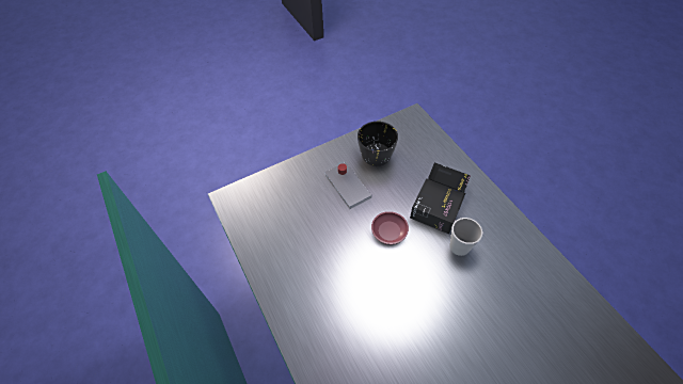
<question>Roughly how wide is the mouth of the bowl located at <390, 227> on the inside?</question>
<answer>0.08 m</answer>
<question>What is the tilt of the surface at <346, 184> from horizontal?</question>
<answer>0°</answer>
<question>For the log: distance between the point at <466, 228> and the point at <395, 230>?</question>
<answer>0.17 m</answer>
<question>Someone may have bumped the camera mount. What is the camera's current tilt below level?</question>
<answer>55°</answer>
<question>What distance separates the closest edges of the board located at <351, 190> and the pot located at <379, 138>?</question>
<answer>0.05 m</answer>
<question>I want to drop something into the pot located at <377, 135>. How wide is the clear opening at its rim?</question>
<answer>0.10 m</answer>
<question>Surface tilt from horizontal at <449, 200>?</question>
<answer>0°</answer>
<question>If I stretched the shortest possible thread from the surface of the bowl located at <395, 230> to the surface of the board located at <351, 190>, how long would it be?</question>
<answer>0.06 m</answer>
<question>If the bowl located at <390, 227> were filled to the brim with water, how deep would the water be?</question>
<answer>0.02 m</answer>
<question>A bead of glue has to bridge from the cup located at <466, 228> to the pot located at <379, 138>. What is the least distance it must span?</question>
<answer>0.26 m</answer>
